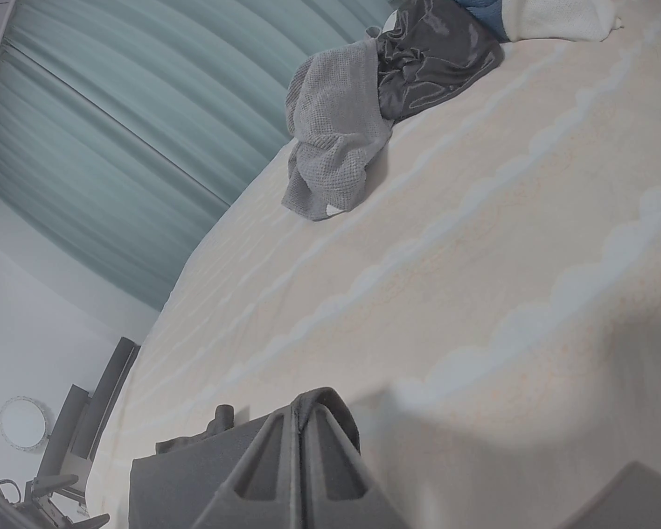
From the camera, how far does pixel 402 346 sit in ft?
0.36

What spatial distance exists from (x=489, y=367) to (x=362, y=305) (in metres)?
0.08

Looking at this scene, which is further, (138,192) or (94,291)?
(94,291)

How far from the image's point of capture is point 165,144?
3.889 ft

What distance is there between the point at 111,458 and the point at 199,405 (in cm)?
53.5

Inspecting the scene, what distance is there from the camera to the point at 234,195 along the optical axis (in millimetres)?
1459

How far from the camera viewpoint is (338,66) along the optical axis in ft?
0.76

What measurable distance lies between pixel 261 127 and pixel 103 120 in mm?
1060

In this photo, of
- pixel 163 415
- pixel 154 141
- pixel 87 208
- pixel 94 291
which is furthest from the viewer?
pixel 94 291

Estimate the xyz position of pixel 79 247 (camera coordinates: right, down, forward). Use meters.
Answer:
(-2.364, -0.213, 1.557)

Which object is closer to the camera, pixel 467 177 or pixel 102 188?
pixel 467 177

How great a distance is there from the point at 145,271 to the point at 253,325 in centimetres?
223.5

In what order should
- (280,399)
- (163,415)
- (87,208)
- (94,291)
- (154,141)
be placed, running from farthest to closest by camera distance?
(94,291) → (87,208) → (154,141) → (163,415) → (280,399)

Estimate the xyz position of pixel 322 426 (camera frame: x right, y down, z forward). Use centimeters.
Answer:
(-0.1, 5.2, 6.9)

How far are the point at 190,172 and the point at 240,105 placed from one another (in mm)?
530

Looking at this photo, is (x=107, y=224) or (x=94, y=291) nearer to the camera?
(x=107, y=224)

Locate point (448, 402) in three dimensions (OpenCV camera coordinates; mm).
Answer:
(47, 51, 81)

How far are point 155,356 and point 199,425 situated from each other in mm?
459

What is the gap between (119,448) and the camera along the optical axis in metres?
0.33

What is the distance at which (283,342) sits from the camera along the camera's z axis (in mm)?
175

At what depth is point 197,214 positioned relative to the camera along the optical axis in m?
1.51

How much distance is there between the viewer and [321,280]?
0.19 meters

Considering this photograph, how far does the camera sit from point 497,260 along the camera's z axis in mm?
101
